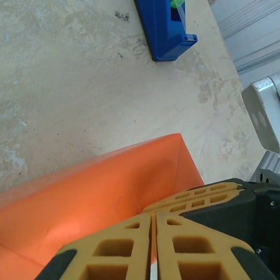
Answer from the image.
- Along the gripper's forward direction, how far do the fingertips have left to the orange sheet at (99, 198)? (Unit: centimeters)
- 3.3 cm
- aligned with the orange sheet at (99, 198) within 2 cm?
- nope
